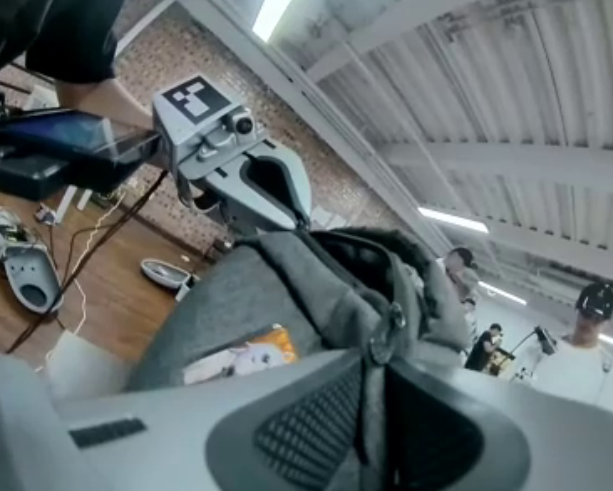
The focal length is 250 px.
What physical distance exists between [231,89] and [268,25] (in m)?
1.263

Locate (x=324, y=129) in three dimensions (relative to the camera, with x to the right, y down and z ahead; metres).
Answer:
(0.199, -1.638, 3.382)

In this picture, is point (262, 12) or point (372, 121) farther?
point (372, 121)

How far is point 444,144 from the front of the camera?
8.165 ft

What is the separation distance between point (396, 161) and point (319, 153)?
45.19 inches

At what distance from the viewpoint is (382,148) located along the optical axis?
3566mm

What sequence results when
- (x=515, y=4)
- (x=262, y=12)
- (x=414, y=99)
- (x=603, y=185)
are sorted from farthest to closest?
(x=414, y=99) > (x=262, y=12) > (x=603, y=185) > (x=515, y=4)

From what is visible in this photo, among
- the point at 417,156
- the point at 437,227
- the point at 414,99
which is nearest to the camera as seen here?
the point at 414,99

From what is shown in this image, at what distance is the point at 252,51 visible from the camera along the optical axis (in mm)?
2706

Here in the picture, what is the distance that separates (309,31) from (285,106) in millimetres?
1547

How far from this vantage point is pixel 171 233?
3261 mm

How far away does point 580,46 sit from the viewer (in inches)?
25.12

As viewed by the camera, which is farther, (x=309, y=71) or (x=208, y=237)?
(x=208, y=237)

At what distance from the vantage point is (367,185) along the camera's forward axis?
4060mm

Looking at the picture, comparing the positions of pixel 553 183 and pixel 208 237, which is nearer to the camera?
pixel 553 183

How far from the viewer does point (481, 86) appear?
150.0 centimetres

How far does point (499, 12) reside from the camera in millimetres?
878

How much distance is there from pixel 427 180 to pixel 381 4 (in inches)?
100.93

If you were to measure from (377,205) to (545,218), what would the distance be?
268.2 cm

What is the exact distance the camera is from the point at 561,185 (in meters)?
1.637

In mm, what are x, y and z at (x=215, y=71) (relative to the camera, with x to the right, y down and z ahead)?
(-1238, -2095, 2755)

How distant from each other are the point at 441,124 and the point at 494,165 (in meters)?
0.802

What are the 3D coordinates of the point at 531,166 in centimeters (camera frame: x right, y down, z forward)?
(188.6, -65.7, 152.7)
